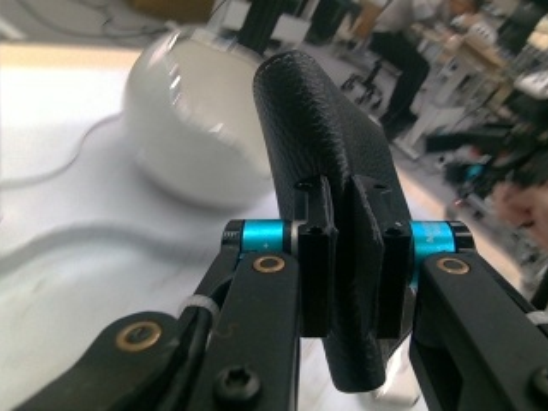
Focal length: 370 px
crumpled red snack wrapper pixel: not in this picture
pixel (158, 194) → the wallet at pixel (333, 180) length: 20 cm
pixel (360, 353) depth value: 11 cm
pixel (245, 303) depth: 6 cm
